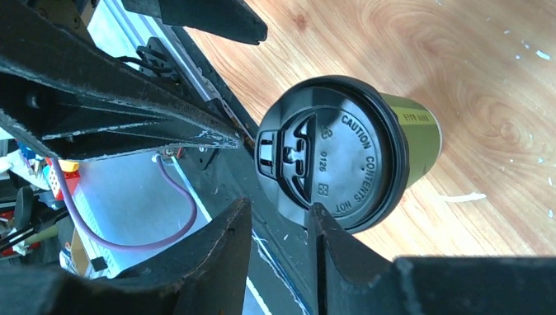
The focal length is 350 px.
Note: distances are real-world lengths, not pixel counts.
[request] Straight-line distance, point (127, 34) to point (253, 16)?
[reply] About 45.5 centimeters.
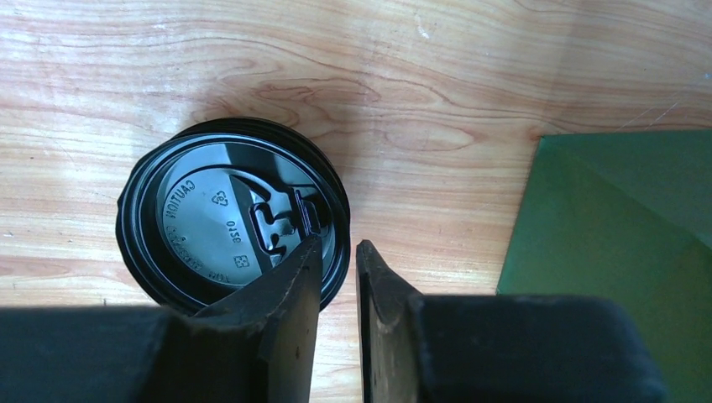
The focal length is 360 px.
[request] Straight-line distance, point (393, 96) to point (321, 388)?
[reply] About 21.7 centimeters.
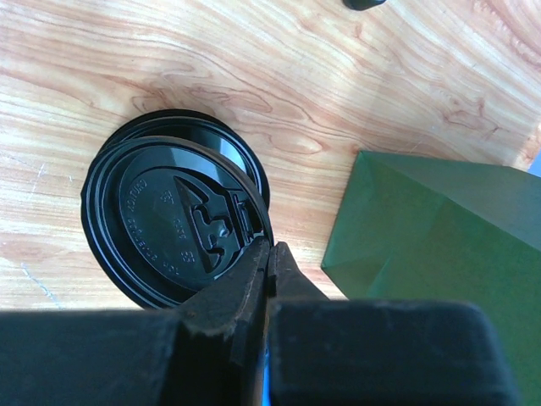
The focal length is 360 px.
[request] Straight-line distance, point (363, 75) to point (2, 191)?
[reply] About 22.5 centimeters.
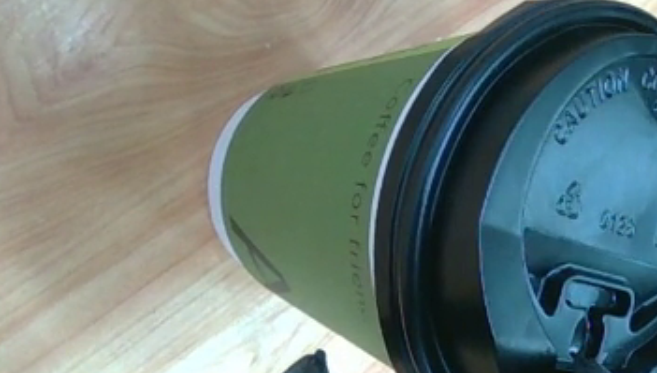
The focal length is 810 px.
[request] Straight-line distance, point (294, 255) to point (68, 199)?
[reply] About 7.0 centimeters.
